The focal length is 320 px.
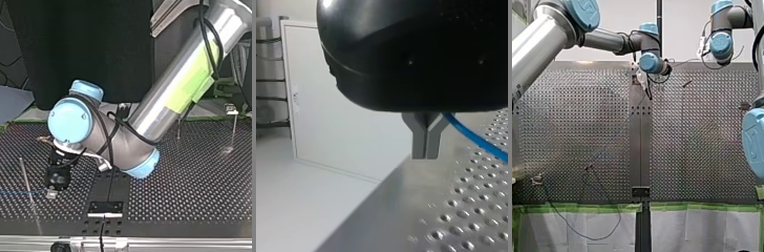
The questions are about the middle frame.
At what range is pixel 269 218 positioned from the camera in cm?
128.1

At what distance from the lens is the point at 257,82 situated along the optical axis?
188.9cm

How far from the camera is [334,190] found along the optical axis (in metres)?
1.453

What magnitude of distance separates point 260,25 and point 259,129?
60.6 cm

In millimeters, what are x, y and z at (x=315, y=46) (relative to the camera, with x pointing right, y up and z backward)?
(-287, 343, -1417)

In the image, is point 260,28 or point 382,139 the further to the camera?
point 260,28

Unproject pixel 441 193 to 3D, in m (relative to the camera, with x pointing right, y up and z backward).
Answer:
(0.048, -0.054, -0.252)

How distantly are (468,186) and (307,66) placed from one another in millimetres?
1312

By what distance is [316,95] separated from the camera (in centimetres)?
149.9

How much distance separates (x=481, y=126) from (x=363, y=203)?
0.219 m

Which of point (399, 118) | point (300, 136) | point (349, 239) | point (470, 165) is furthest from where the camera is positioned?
point (300, 136)

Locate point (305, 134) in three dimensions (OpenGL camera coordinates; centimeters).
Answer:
(-37.6, -4.5, -160.6)

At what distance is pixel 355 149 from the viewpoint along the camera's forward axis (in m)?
1.488

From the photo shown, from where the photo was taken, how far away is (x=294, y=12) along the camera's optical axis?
1.740 meters

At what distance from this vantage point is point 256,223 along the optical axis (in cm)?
125.5

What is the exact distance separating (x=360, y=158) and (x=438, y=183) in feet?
4.049

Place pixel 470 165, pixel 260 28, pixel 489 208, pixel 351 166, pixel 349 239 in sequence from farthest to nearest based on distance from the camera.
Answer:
pixel 260 28 > pixel 351 166 > pixel 470 165 > pixel 489 208 > pixel 349 239

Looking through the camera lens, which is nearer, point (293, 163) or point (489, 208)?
point (489, 208)

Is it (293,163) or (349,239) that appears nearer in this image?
(349,239)

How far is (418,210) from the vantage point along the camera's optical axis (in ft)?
0.757

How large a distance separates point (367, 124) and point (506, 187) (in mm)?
1163

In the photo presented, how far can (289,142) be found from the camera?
1924mm

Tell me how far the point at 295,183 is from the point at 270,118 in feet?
2.049
